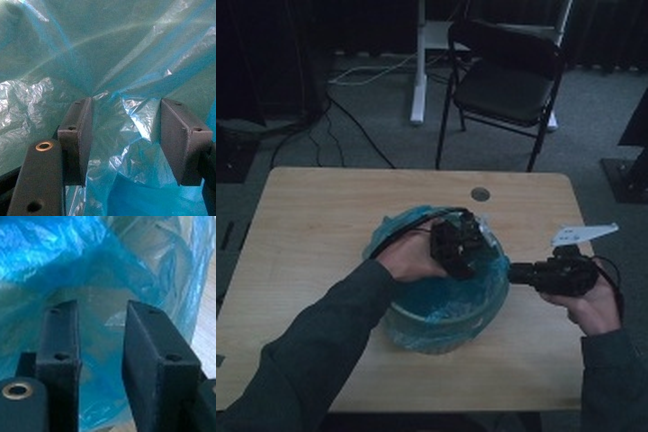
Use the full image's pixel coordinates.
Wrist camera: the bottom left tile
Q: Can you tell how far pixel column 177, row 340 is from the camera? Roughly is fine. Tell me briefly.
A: Close to 3 inches.
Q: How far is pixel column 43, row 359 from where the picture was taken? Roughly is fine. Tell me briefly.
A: It's roughly 3 inches from the lens.
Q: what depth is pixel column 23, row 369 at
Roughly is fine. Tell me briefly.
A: Maybe 3 inches.
